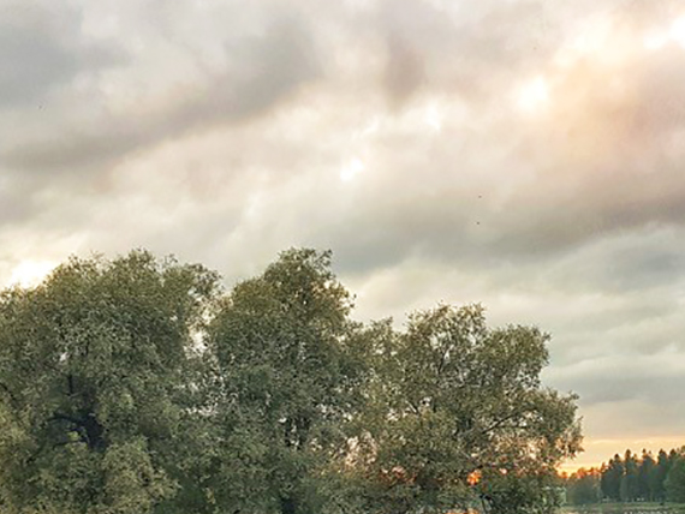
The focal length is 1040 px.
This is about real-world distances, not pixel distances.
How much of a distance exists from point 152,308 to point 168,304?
1834 mm

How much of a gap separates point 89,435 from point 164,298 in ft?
39.2

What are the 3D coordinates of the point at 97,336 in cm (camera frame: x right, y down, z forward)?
(-1768, 600, 7679)

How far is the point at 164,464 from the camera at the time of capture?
258ft

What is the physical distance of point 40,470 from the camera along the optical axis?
7596 cm

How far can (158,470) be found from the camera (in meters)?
76.6

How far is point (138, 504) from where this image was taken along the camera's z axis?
239 ft

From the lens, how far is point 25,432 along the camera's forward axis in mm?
75089

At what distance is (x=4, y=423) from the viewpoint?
7358cm

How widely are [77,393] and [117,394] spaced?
410cm

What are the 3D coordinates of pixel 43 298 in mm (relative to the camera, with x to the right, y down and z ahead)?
(-21797, 3269, 78200)

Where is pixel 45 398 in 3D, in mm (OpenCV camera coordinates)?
(-21708, 10525, 77232)

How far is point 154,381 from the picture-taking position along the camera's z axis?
7810 cm

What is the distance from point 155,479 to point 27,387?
11721 millimetres

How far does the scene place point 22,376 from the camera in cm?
7800

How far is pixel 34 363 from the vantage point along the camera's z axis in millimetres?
78036
